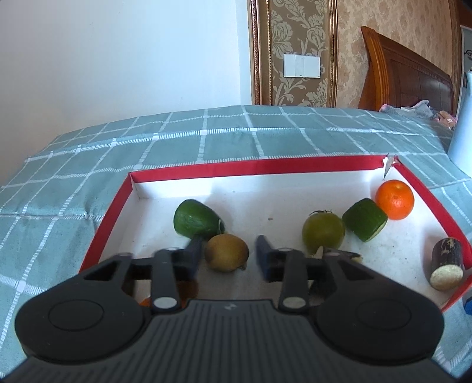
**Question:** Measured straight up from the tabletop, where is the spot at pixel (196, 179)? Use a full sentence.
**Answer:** Measured up from the tabletop, the spot at pixel (196, 179) is at 2.2 cm.

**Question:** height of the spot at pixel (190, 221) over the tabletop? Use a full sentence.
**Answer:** The spot at pixel (190, 221) is 2.9 cm above the tabletop.

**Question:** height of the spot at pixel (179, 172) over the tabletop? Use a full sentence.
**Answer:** Relative to the tabletop, the height of the spot at pixel (179, 172) is 3.1 cm.

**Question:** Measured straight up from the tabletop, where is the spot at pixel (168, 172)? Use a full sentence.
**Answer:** Measured up from the tabletop, the spot at pixel (168, 172) is at 3.2 cm.

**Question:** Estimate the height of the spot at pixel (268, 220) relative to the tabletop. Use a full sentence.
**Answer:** Measured up from the tabletop, the spot at pixel (268, 220) is at 0.0 cm.

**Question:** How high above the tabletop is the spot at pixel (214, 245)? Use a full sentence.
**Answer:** Measured up from the tabletop, the spot at pixel (214, 245) is at 2.8 cm.

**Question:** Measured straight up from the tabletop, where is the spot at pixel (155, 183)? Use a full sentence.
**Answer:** Relative to the tabletop, the height of the spot at pixel (155, 183) is 2.2 cm.

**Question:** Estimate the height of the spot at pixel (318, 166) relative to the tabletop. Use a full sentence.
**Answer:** Relative to the tabletop, the height of the spot at pixel (318, 166) is 2.7 cm.

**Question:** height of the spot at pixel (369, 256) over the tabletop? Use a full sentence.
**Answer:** The spot at pixel (369, 256) is 0.0 cm above the tabletop.

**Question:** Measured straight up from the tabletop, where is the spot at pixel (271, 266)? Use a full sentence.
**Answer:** Measured up from the tabletop, the spot at pixel (271, 266) is at 5.7 cm.

